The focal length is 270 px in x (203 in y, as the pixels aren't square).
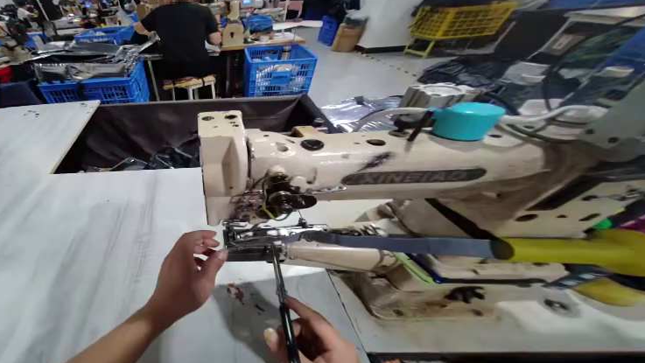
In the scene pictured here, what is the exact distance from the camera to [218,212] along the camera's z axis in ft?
1.003

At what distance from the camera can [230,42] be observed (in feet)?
6.912

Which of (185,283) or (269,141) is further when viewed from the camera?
(185,283)

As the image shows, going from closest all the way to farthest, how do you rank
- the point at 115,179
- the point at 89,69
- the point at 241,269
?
the point at 241,269 < the point at 115,179 < the point at 89,69

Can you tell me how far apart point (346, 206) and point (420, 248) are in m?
0.367

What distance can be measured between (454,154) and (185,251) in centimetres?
30.4

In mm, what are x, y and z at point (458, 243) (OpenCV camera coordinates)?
(141, 97, 424)

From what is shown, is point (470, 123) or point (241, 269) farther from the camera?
point (241, 269)

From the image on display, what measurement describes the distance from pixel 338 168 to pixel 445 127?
4.59 inches

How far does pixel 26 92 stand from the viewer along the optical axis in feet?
3.802

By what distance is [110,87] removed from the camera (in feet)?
4.434

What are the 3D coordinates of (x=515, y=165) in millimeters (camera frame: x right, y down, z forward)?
(151, -19, 342)

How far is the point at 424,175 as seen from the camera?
32.0 cm

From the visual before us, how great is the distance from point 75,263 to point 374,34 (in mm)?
5318

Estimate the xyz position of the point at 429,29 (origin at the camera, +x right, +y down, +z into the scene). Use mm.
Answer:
(1214, -2589, 4501)

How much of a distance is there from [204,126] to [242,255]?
27.2 centimetres

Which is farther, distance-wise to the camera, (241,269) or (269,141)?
(241,269)

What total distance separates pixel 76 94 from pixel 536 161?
2010 mm

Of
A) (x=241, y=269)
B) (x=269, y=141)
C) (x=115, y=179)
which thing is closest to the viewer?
(x=269, y=141)

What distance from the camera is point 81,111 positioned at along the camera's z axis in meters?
1.018

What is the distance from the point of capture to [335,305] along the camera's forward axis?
0.542m

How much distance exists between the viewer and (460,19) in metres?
4.360

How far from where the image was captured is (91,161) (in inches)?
54.59
